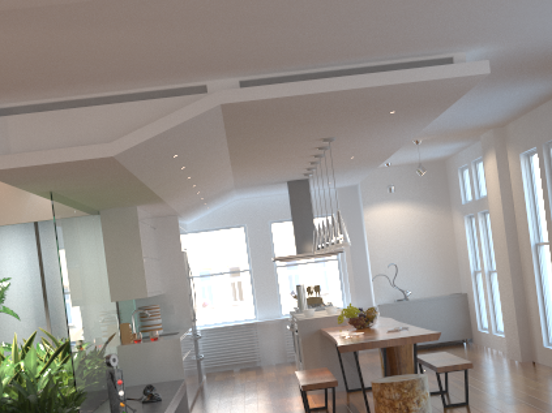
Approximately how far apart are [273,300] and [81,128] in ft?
32.8

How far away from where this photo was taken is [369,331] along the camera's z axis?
1104 centimetres

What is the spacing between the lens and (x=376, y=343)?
9692mm

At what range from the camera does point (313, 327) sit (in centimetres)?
1260

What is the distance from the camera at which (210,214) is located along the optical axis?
17534 millimetres

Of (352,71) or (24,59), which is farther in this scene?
(352,71)

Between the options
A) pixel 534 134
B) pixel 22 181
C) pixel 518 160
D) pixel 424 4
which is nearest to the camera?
pixel 424 4

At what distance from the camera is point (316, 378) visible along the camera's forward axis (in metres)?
10.4

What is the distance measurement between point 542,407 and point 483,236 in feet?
19.5

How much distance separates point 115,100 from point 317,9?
2214 mm

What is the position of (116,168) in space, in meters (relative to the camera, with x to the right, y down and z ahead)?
(-1.14, -0.27, 8.40)

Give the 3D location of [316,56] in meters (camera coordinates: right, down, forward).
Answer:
(0.26, -0.94, 7.35)

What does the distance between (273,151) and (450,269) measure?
21.9 ft

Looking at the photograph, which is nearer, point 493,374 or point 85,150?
point 85,150

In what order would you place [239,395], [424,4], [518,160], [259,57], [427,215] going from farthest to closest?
[427,215]
[239,395]
[518,160]
[259,57]
[424,4]

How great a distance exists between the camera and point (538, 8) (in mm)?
6646

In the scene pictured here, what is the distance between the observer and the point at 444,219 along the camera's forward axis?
17051 millimetres

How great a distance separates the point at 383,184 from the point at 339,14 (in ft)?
35.9

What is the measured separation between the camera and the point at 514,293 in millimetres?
13095

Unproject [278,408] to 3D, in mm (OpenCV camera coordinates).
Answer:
(27, 2061, 11718)

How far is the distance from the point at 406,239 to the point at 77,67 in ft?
35.3

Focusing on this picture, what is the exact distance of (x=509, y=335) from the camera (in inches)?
533

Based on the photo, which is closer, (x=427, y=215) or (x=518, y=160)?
(x=518, y=160)
